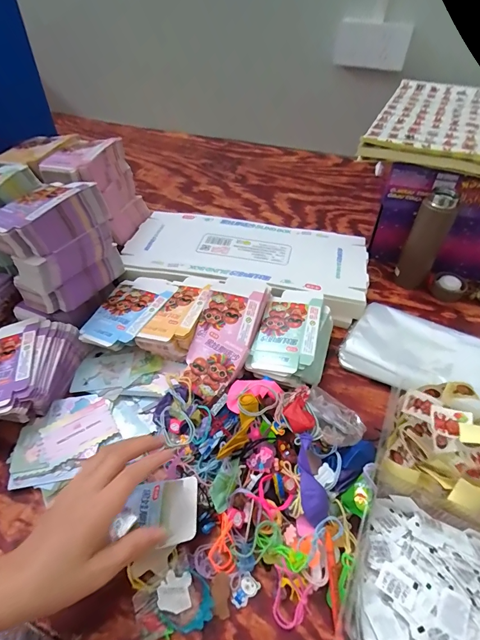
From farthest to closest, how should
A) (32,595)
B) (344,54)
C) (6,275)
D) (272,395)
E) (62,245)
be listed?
(344,54) > (6,275) > (62,245) > (272,395) > (32,595)

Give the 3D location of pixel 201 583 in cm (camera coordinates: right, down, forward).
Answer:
(-4.0, 27.2, 35.6)

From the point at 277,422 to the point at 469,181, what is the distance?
0.50 meters

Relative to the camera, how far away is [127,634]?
0.33m

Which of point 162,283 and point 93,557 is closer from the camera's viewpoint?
point 93,557

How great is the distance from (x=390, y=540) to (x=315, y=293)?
326 millimetres

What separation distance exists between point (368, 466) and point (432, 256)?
41.6 cm

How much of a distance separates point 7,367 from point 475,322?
29.07 inches

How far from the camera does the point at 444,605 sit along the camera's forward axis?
30.2 cm

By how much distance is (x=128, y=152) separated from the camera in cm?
100.2

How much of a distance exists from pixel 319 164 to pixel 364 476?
0.95 meters

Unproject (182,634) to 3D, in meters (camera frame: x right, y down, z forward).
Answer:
(-0.055, 0.300, 0.327)

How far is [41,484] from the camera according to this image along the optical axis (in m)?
0.41

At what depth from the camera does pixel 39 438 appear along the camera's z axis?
445 millimetres

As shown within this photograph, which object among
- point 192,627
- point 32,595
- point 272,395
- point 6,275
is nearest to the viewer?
point 32,595

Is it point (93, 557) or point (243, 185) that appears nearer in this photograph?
point (93, 557)

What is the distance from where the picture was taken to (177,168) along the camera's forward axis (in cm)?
103.9

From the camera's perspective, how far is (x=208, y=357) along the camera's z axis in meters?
0.48

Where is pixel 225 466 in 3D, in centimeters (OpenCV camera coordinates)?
(-1.6, 16.9, 39.4)

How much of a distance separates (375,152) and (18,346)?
63.2cm

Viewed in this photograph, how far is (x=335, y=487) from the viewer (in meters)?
0.39

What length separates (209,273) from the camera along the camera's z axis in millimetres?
596

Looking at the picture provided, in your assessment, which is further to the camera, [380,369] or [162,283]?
[162,283]
